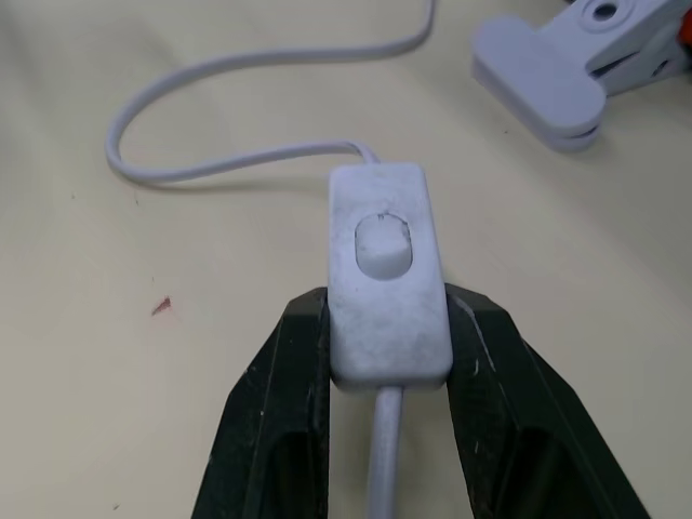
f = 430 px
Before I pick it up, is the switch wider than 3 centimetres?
No
